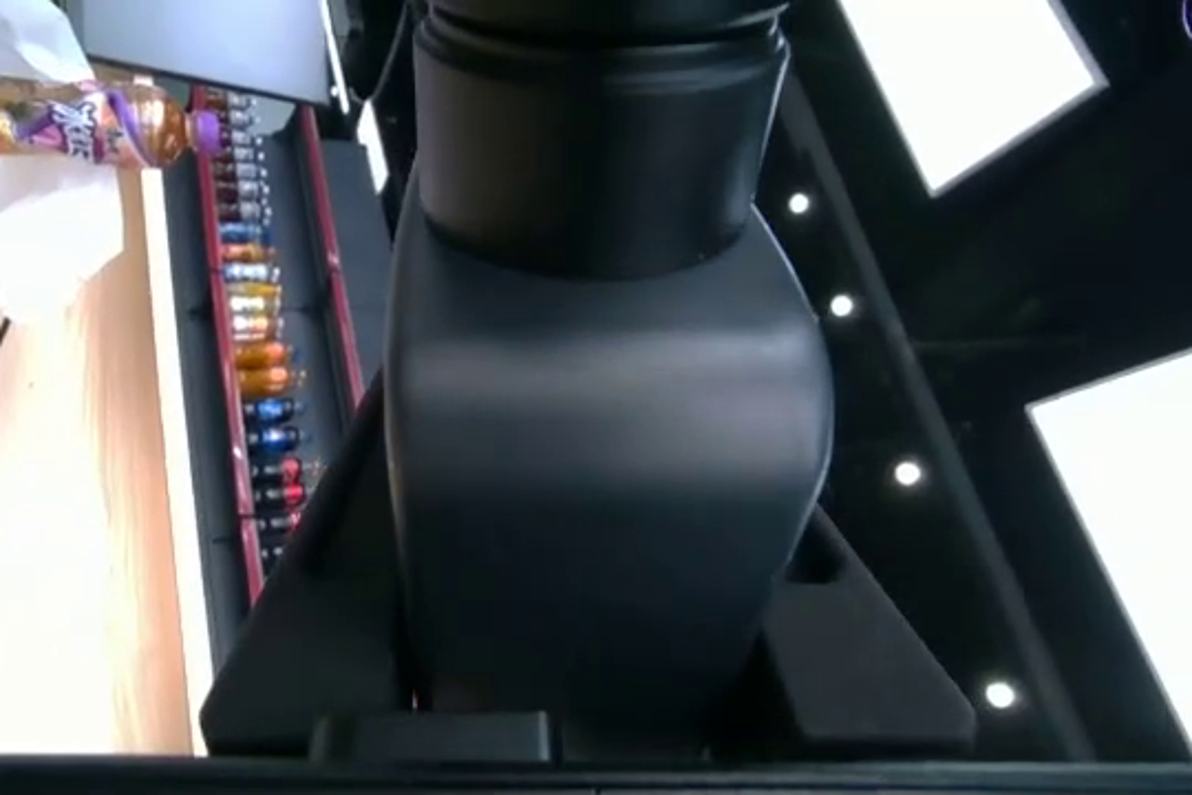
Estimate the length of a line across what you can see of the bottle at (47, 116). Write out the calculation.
True span: about 4.6 cm
Edge pixels: (44, 151), (51, 83)
Span in the image = sqrt((51 - 44)^2 + (151 - 83)^2) = 68 px
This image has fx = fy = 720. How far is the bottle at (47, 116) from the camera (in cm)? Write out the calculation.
Distance = focal length * true span / span in the image = 720 * 4.6 / 68 = 48.7 cm
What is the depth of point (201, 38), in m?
0.761
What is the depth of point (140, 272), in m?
0.739
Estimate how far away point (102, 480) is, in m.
0.647
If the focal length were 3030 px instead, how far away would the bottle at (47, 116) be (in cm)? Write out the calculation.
Distance = focal length * true span / span in the image = 3030 * 4.6 / 68 = 205.0 cm
